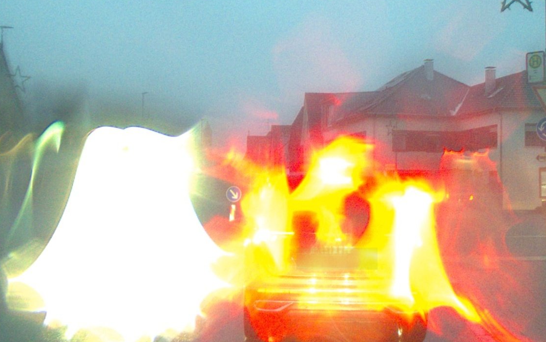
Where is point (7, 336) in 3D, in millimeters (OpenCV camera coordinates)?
(-2608, 1550, 7812)

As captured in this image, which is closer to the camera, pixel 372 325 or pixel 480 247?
pixel 372 325

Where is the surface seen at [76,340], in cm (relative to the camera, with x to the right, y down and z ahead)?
(-189, 156, 767)

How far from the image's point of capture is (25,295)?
10.3 m

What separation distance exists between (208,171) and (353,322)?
15.7 metres

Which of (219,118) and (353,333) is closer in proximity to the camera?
(353,333)

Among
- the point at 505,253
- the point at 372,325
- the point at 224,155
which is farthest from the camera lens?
the point at 224,155

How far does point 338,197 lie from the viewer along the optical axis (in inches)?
280

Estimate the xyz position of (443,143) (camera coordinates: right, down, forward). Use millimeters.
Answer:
(14592, -2276, 66962)

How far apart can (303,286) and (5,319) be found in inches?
143

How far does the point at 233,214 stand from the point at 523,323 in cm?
1432

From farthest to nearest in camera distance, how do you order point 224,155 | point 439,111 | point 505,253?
point 439,111, point 224,155, point 505,253

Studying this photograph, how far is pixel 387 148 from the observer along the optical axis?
65785 millimetres

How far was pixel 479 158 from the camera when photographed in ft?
207

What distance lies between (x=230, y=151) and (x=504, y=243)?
8310 millimetres

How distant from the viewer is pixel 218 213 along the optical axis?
2241cm

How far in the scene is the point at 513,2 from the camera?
772 inches

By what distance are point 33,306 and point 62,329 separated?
4.80ft

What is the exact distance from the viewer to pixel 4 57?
67637 millimetres

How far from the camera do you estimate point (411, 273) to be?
7.06m

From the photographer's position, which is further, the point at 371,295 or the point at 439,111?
the point at 439,111

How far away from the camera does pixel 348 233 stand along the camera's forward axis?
23.1 feet

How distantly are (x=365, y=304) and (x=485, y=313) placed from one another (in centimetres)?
298
